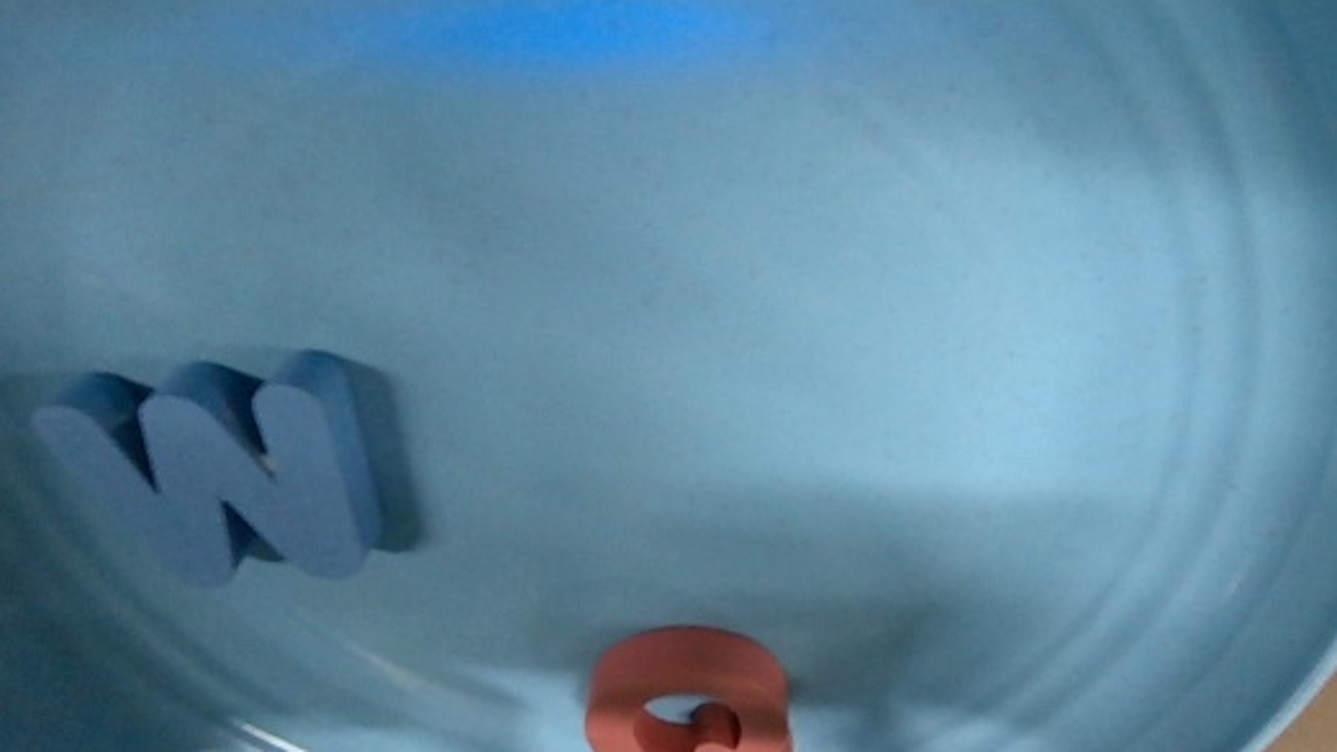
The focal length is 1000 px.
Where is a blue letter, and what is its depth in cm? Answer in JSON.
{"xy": [206, 463], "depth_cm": 12.4}
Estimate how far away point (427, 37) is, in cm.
10.2
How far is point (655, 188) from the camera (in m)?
0.113
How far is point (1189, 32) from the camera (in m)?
0.097
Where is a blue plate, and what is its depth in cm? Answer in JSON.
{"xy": [896, 257], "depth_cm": 11.8}
